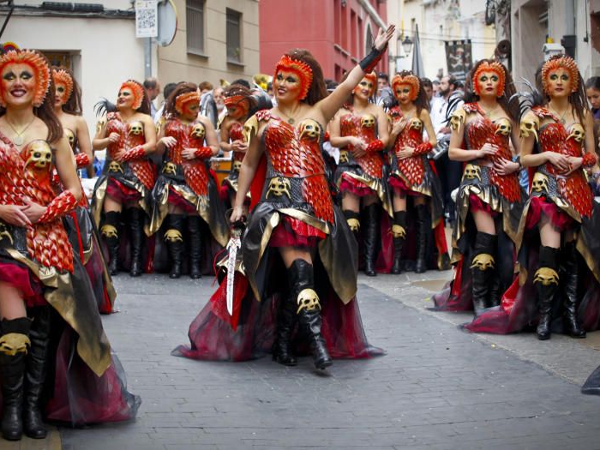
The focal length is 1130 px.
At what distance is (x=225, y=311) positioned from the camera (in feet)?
26.9

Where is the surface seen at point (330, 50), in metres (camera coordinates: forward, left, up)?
(37.09, -1.00, 5.73)

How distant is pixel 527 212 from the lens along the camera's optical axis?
9176mm

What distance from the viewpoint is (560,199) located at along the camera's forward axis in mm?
8972

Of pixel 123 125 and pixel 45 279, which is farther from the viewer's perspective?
pixel 123 125

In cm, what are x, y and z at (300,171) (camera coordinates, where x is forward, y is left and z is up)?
(802, 0, 38)

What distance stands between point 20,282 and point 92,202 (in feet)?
25.1

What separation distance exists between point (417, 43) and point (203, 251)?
11.7 meters

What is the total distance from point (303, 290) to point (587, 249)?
2.60 metres

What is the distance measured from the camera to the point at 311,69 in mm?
8328

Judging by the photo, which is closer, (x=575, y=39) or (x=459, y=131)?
(x=459, y=131)

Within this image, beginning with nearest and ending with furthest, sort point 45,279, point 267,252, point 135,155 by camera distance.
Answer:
point 45,279
point 267,252
point 135,155

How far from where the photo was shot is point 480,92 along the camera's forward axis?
10348 mm

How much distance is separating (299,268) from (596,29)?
9.06 meters

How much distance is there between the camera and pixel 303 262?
788 cm

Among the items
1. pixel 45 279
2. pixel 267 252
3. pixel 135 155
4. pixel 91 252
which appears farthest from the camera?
pixel 135 155

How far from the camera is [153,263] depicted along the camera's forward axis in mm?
14012

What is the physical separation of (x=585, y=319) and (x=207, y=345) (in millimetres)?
3213

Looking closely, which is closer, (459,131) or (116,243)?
(459,131)

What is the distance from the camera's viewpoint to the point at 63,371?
6.24 m

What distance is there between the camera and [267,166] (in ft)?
26.9

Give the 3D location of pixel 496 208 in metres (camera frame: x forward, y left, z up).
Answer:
(10.14, -1.76, 0.15)

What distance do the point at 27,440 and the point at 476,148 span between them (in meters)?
5.67
